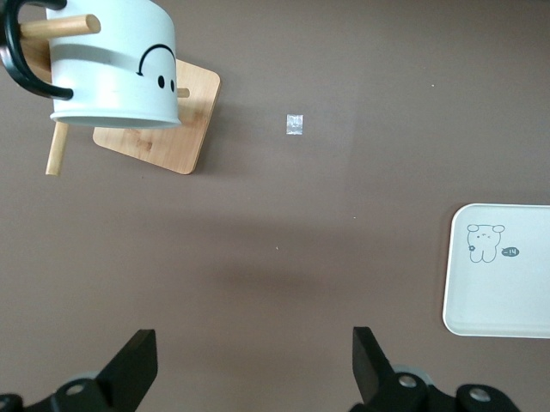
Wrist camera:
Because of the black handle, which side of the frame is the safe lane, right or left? right
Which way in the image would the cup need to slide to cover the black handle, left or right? left
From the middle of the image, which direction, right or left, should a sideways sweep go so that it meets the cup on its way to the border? left
